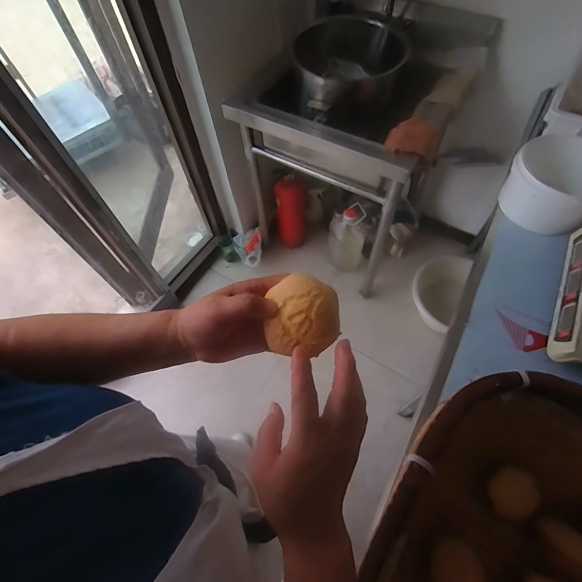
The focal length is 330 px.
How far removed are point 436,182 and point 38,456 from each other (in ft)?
4.798

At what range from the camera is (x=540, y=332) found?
2.021ft

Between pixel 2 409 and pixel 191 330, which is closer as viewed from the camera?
pixel 2 409

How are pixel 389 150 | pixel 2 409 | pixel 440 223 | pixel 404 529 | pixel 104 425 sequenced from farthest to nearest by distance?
1. pixel 440 223
2. pixel 389 150
3. pixel 404 529
4. pixel 104 425
5. pixel 2 409

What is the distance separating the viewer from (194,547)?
0.811 feet

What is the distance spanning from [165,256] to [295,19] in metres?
1.240

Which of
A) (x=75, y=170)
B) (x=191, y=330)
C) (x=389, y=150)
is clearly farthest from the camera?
(x=75, y=170)

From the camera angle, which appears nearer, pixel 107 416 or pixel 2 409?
pixel 2 409

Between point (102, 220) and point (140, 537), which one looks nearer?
point (140, 537)

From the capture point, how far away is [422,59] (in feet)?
3.538

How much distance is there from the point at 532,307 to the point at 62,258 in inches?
91.14

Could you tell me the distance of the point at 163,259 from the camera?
1.845 metres

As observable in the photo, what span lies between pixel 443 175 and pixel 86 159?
2413 mm

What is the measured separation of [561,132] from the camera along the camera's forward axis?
721 millimetres

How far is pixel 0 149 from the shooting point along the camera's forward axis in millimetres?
770

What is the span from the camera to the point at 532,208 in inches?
26.76

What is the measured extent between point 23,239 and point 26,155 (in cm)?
160.1

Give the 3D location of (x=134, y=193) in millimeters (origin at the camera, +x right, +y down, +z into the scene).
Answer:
(-1009, -626, 2150)

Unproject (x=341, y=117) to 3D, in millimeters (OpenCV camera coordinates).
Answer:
(146, -499, 959)

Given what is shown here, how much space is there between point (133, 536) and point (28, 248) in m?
2.357

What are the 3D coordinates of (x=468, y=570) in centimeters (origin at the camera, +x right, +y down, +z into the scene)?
(23.7, 37.2, 44.4)

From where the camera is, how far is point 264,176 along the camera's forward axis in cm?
128.5

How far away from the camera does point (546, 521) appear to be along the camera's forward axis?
0.458 metres
